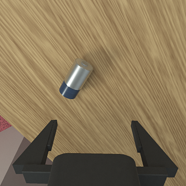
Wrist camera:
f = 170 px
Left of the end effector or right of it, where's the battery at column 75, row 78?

Left.

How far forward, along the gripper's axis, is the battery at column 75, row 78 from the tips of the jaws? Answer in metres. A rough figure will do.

Still 0.07 m.

